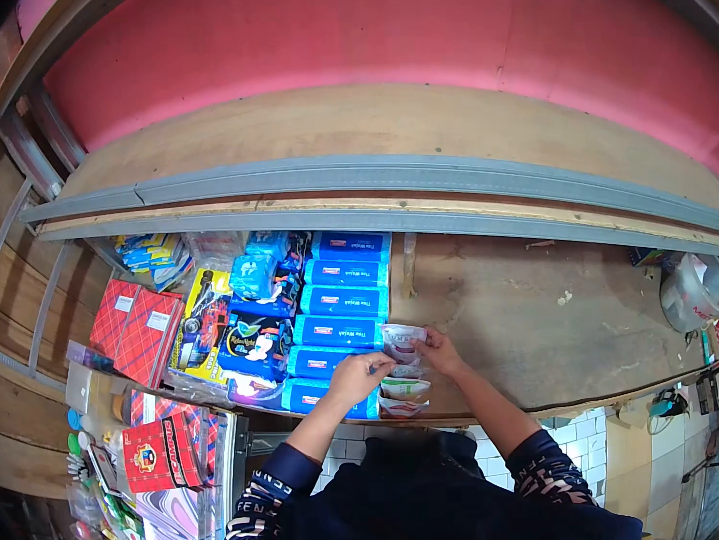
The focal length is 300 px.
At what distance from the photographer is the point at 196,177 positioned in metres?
0.279

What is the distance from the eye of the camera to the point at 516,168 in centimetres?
23.4

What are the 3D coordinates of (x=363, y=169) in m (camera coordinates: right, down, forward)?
(0.003, -0.089, 0.255)

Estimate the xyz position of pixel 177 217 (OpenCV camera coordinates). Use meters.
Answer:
(-0.244, -0.068, 0.337)

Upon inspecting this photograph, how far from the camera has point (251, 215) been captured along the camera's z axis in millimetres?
322

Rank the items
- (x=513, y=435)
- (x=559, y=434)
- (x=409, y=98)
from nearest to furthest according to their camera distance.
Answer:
(x=513, y=435), (x=409, y=98), (x=559, y=434)

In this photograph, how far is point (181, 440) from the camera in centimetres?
48.5

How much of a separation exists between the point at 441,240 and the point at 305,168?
0.602 metres

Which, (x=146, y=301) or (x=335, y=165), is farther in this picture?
(x=146, y=301)

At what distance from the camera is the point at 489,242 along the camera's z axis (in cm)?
77.0

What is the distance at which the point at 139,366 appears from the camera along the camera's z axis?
22.53 inches

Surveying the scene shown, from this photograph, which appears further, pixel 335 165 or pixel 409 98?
pixel 409 98

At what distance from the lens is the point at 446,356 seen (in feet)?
1.615

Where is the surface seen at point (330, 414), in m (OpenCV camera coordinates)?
(-0.046, 0.212, 0.399)

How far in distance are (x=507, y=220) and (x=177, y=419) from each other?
734mm

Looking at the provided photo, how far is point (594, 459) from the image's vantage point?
95.7 cm

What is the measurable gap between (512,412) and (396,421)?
241 millimetres

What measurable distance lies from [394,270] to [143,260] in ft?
2.638

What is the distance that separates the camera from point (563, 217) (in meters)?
0.277

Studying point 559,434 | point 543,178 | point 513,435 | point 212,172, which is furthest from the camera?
point 559,434

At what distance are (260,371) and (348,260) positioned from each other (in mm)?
317

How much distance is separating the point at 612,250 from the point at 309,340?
951 millimetres

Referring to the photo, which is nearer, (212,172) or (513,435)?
(212,172)
